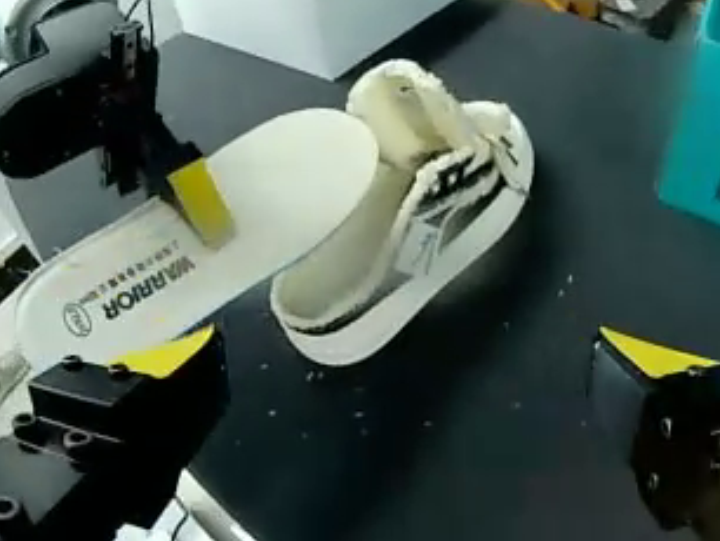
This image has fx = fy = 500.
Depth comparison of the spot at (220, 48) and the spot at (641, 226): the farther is the spot at (220, 48).
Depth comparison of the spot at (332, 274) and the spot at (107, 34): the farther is the spot at (332, 274).
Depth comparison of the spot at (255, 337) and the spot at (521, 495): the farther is the spot at (255, 337).
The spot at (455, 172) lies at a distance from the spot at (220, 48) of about 20.6 inches.
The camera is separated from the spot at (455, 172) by 12.1 inches.
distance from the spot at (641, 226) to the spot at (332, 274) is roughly 9.6 inches
